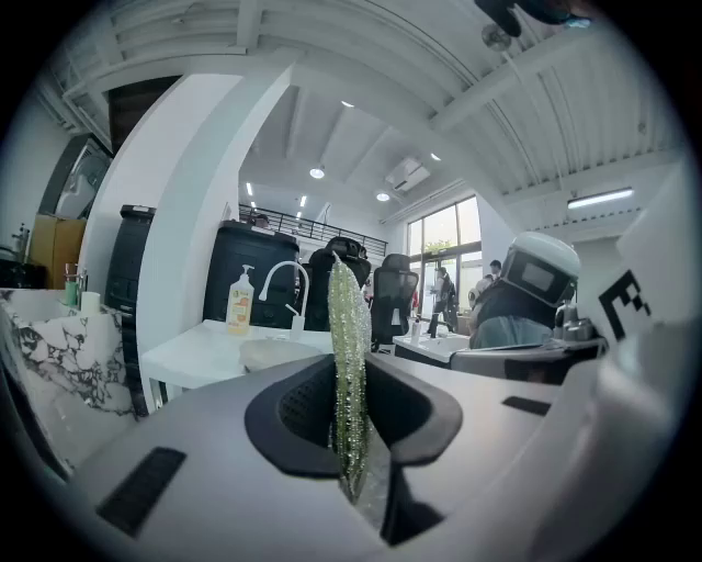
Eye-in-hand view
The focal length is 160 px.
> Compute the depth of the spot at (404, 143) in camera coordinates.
From where the picture was taken, the spot at (404, 143) is about 3.8 m away.
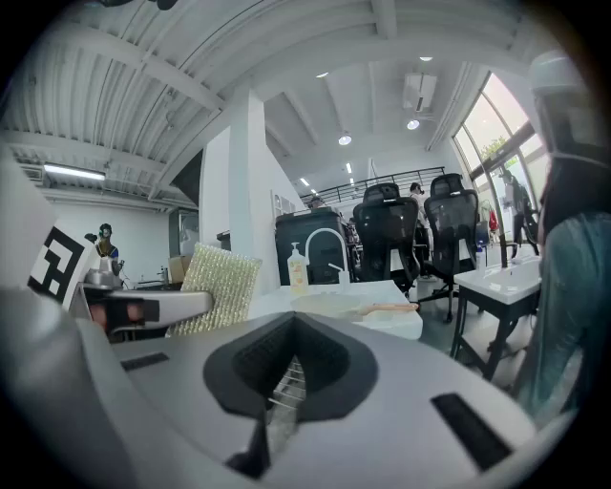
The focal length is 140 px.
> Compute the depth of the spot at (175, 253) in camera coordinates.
From where the picture was taken, the spot at (175, 253) is about 1.9 m away.
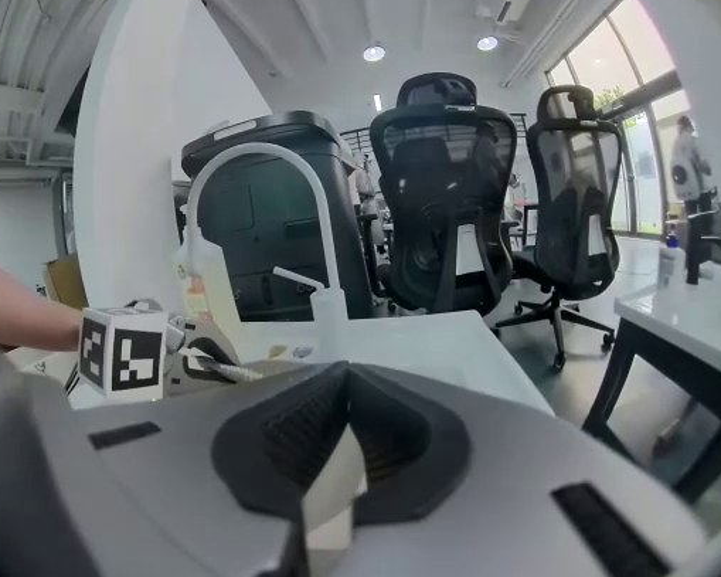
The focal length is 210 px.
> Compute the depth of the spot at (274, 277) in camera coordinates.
From where the picture was taken, the spot at (274, 277) is about 0.6 m away.
